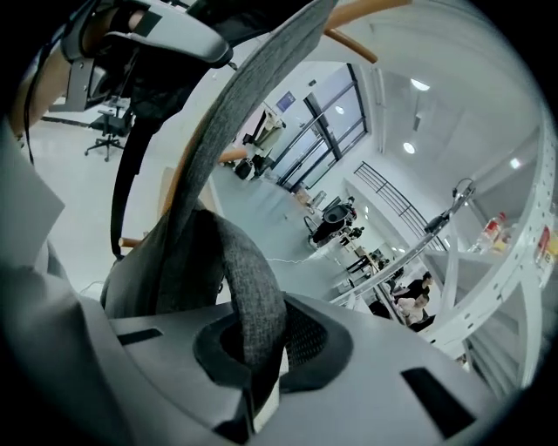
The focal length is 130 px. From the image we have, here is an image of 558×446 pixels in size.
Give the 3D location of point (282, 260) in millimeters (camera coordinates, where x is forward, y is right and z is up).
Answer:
(2006, 51, -533)

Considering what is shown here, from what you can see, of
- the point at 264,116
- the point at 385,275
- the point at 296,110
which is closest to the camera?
the point at 385,275

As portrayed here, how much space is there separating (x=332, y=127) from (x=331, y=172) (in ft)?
6.320

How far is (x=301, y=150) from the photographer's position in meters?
3.908

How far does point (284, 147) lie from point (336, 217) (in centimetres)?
268.3

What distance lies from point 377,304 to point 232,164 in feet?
14.500

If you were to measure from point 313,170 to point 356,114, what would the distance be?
2.579 m

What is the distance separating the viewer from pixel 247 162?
2985mm

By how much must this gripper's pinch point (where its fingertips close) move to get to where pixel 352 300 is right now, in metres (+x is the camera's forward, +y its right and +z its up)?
(0.445, 0.373, -0.316)

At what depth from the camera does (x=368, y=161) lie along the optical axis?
499.0 cm

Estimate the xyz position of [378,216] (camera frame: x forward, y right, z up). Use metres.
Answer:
(4.930, 4.363, 0.447)

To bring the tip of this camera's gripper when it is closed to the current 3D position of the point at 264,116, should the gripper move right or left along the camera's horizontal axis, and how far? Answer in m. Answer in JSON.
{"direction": "left", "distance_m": 0.300}

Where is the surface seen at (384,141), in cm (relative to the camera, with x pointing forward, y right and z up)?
(394.9, 428.7, 347.5)

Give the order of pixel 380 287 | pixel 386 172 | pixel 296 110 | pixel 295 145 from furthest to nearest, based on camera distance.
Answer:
pixel 386 172, pixel 295 145, pixel 296 110, pixel 380 287

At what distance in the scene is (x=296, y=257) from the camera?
2.353 meters

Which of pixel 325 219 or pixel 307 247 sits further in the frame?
pixel 307 247

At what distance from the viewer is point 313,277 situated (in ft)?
7.482

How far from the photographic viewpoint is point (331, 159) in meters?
4.639

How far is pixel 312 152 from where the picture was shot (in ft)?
13.306

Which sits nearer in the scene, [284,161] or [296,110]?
[296,110]

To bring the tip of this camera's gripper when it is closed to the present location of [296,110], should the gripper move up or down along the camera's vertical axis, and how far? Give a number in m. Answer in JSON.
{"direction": "up", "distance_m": 3.085}

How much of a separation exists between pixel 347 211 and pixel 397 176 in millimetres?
4484

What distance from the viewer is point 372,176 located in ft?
16.180

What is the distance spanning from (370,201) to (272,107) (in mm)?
5146

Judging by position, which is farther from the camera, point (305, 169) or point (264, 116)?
point (305, 169)

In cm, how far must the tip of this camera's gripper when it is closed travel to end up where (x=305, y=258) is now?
256.6

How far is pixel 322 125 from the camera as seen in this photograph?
10.705 ft
